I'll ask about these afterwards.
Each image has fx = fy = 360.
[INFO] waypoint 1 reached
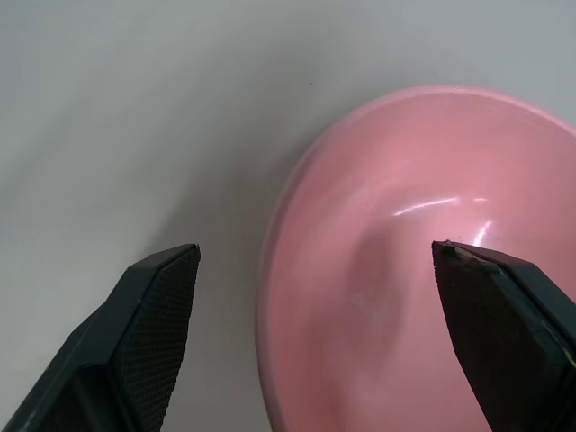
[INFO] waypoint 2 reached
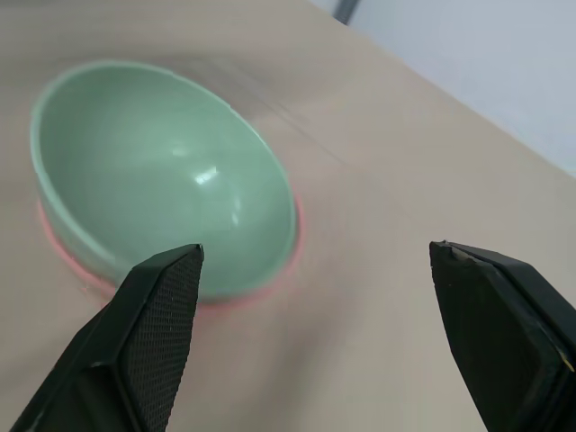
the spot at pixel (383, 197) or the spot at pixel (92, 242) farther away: the spot at pixel (383, 197)
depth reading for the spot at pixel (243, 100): 38 cm
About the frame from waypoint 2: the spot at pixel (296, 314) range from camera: 23 cm
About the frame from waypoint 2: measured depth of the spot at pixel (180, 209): 23 cm
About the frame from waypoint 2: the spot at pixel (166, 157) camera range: 24 cm
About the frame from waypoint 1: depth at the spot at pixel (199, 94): 16 cm
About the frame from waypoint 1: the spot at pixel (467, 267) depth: 8 cm
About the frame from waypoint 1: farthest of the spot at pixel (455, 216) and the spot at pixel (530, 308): the spot at pixel (455, 216)
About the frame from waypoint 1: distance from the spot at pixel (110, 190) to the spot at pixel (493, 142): 15 cm
